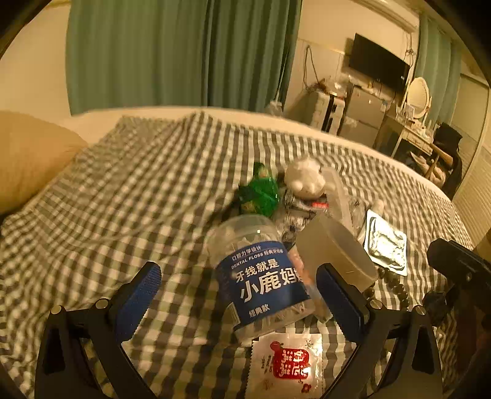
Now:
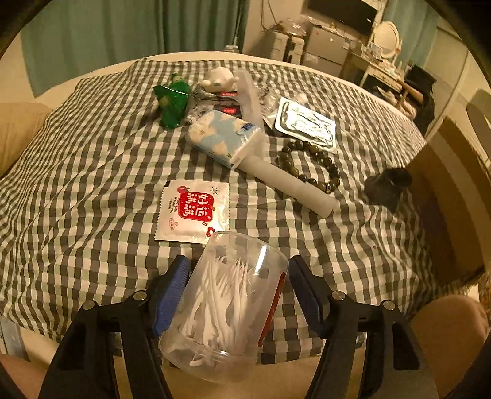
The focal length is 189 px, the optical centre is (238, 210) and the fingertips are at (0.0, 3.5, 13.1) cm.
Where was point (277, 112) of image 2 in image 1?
[365, 232]
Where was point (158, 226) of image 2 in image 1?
[249, 385]
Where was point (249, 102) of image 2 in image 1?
[340, 218]
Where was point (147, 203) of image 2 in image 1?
[229, 353]
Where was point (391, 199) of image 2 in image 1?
[442, 316]
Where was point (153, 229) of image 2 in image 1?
[243, 386]
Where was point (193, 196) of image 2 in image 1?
[288, 354]
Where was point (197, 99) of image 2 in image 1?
[286, 208]
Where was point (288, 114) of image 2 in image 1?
[375, 236]
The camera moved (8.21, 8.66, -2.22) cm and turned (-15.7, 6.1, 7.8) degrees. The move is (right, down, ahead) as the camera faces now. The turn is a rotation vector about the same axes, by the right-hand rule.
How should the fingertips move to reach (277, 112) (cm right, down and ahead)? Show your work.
Match in image 1: (365, 232)
Lens distortion: too large to triangulate
Depth by eye: about 23.1 cm
Right of the camera: about 5.3 cm
Down from the camera: about -13.5 cm
From the fingertips = (right, down, depth) - fingertips = (5.3, -13.5, 23.1) - (0.0, 3.5, 13.1) = (5.3, -17.0, 10.0) cm
Is that point where the fingertips would close? no
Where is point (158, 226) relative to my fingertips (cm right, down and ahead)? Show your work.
Match in image 1: (249, 385)
Lens distortion: too large to triangulate
Depth by eye: about 15.4 cm
Right of the camera: about -7.0 cm
Down from the camera: about 1.4 cm
From the fingertips = (right, down, depth) - fingertips = (-7.0, 1.4, 15.4) - (0.0, 3.5, 13.1) = (-7.0, -2.1, 2.3) cm
Is that point where the fingertips would close? no
